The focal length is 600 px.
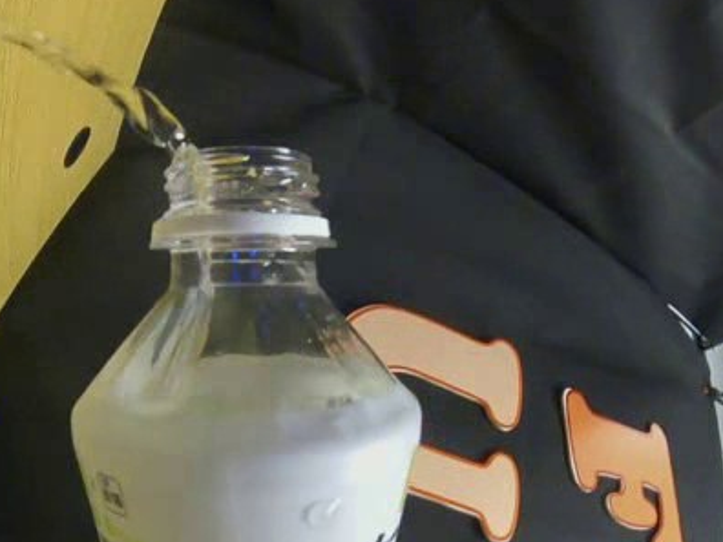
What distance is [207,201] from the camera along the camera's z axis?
0.093 m

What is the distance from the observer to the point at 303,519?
7.4 centimetres

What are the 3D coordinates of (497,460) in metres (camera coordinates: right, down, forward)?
(0.181, 0.262, 0.700)

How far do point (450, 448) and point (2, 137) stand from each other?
1.977 ft

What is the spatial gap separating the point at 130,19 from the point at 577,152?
2.389ft

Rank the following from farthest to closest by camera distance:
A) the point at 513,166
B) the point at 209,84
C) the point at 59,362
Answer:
the point at 513,166, the point at 209,84, the point at 59,362

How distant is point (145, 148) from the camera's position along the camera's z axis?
0.726 metres

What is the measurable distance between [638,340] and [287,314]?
3.649ft

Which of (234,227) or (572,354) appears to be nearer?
(234,227)

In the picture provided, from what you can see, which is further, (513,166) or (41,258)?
(513,166)

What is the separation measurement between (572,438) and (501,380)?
0.543ft

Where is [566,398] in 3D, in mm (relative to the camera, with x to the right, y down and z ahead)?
(318, 202, 840)

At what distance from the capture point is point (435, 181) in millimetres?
890

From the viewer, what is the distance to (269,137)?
0.761 meters

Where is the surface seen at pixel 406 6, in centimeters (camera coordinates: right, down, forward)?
(8.8, -46.7, 82.6)

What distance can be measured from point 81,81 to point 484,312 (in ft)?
2.005

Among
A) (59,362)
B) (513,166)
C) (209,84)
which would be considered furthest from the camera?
(513,166)

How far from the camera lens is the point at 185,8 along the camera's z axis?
2.501 ft

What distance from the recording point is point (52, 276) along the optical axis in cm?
59.6

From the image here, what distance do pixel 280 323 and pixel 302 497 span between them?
30mm

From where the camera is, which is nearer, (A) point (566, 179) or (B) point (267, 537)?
(B) point (267, 537)

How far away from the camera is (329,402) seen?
0.080 m

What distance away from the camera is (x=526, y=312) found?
0.883m
